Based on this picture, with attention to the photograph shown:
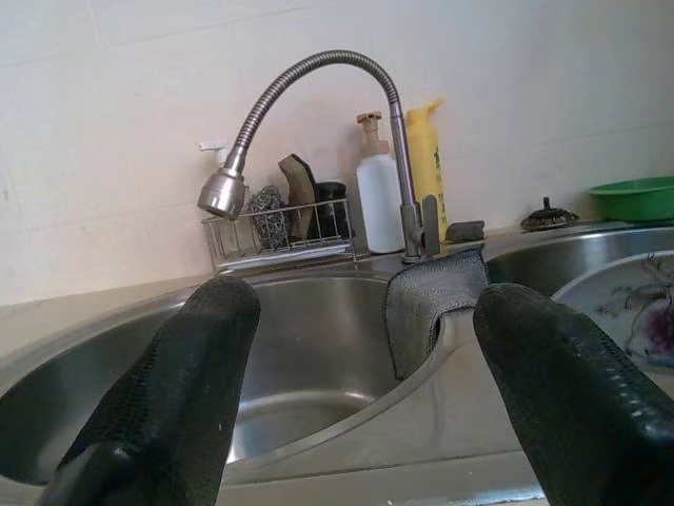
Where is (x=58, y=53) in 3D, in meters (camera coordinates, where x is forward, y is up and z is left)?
(0.617, 0.289, 0.407)

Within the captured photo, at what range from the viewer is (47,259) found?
682 mm

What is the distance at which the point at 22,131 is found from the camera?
25.20 inches

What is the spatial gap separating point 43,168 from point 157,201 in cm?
17.9

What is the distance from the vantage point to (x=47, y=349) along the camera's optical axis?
0.441m

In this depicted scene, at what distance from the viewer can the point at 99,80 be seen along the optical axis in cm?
62.4

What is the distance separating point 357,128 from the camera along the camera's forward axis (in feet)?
2.054

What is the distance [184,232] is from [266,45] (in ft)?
0.995

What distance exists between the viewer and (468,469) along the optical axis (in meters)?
0.170

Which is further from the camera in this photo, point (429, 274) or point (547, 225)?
point (547, 225)

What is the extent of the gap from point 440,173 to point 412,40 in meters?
0.189

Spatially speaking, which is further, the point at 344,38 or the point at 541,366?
the point at 344,38

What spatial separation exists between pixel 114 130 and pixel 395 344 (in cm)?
51.8

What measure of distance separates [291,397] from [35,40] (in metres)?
0.623

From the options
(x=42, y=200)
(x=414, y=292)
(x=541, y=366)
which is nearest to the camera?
(x=541, y=366)

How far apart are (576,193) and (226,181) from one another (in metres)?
0.513

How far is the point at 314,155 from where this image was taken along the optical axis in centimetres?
63.7

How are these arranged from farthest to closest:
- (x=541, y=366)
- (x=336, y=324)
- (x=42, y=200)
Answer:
(x=42, y=200) → (x=336, y=324) → (x=541, y=366)

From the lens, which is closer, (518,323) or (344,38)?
(518,323)

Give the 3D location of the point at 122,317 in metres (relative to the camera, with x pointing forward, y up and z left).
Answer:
(0.518, -0.079, 0.263)

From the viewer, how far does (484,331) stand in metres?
0.098

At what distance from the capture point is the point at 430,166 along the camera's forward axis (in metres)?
0.589

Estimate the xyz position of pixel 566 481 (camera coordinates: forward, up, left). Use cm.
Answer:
(6.8, -3.7, -3.6)
